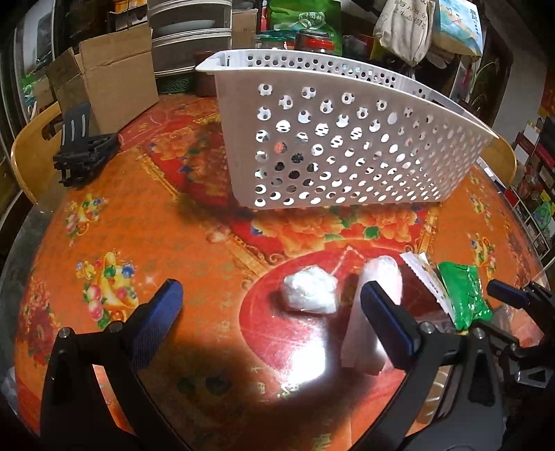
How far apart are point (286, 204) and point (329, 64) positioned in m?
0.23

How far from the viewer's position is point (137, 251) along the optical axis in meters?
0.16

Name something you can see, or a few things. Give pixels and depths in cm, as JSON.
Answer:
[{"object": "white roll", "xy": [383, 274], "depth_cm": 12.3}]

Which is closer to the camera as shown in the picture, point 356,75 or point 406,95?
point 406,95

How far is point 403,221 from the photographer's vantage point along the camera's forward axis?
19.6 cm

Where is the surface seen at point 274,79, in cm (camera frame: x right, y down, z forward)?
(0.1, -7.0, 9.1)

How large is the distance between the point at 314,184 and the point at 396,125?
75 millimetres

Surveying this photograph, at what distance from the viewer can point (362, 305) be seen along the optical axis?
107 mm

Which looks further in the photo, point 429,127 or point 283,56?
point 283,56

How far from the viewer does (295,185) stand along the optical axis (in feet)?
0.52

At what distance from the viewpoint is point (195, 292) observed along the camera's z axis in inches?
5.48

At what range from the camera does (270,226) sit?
0.599ft

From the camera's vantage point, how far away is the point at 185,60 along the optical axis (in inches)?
15.58

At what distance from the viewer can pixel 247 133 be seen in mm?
119

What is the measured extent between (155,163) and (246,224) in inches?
6.20

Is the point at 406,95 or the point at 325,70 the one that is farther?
the point at 325,70

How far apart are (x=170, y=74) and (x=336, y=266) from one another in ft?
1.88

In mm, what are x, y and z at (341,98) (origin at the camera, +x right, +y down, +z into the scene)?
(39, -67, 100)
